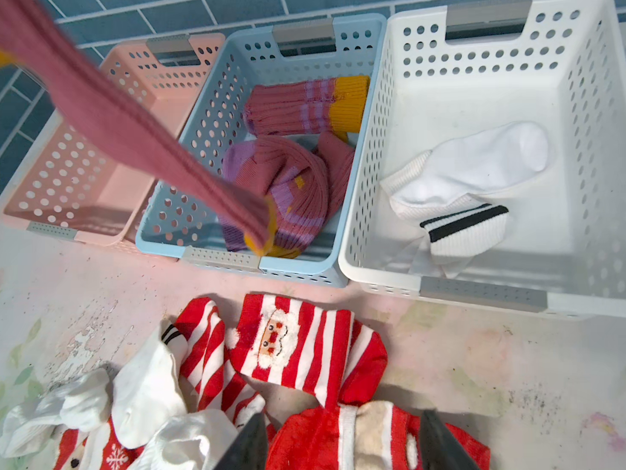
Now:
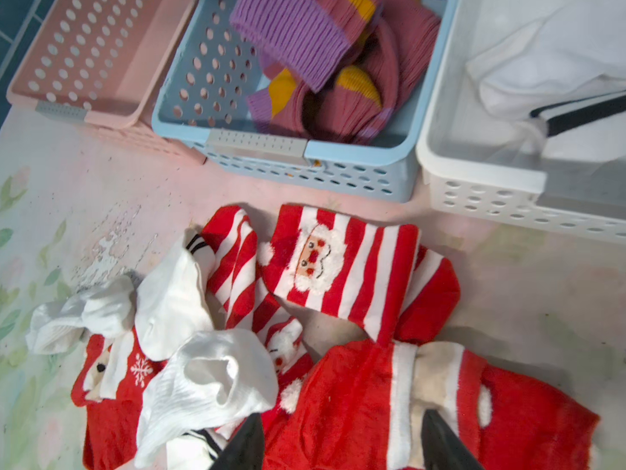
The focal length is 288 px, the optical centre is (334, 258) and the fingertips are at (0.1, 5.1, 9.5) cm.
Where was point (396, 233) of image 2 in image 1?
[335, 317]
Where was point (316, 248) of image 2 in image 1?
[275, 330]
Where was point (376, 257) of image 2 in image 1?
[322, 336]
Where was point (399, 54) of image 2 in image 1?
[329, 179]
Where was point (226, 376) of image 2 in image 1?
[199, 454]
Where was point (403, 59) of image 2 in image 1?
[332, 183]
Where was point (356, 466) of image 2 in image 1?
out of view
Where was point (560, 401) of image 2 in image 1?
[464, 439]
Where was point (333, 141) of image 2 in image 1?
[280, 256]
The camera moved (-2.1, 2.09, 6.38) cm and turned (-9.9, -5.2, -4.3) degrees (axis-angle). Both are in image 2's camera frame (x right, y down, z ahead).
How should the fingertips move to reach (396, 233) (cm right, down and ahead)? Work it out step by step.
Match in image 1: (335, 317)
Lens distortion: small
With the camera's turn undone = (335, 317) rotated by (9.9, 5.2, 4.3) degrees = (358, 267)
Shift in x = 358 − 396 = -38 px
Pixels from centre = 358 − 334 = 24 px
Depth = (focal length × move right − pixels from centre × move ahead) / shift = (288 × (-2.1) − 24 × 6.38) / (-38) = (-604.8 − 153.12) / (-38) = -757.92 / (-38) = 19.9 cm
Right of the camera = (x − centre x) × depth / focal length = (396 − 334) × 19.9 / 288 = 4.3 cm
Down from the camera = (y − centre y) × depth / focal length = (233 − 258) × 19.9 / 288 = -1.7 cm
From the fingertips = (right, down, depth) − fingertips = (4.3, -1.7, 19.9) − (0.1, 5.1, 9.5) = (4.2, -6.8, 10.4) cm
Between the fingers? no
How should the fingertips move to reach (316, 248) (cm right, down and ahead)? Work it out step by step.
Match in image 1: (275, 330)
Lens distortion: small, but non-square pixels can throw off triangulation
Estimated depth ≈ 25.1 cm
Right of the camera = (x − centre x) × depth / focal length = (316 − 334) × 25.1 / 288 = -1.6 cm
Down from the camera = (y − centre y) × depth / focal length = (248 − 258) × 25.1 / 288 = -0.9 cm
From the fingertips = (right, down, depth) − fingertips = (-1.6, -0.9, 25.1) − (0.1, 5.1, 9.5) = (-1.7, -6.0, 15.6) cm
Between the fingers? no
